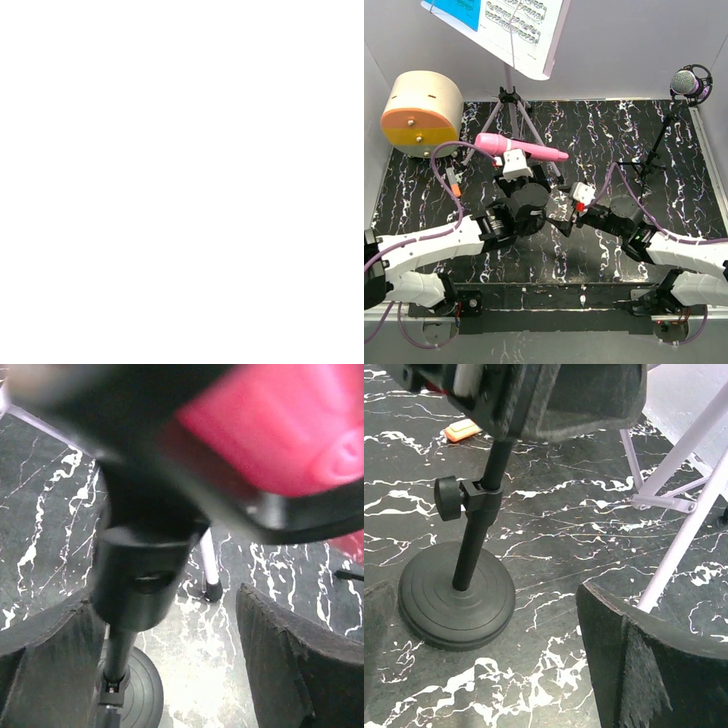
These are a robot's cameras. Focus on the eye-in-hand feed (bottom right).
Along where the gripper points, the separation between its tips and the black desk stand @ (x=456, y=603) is 2.8 inches.
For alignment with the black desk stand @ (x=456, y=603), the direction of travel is left.
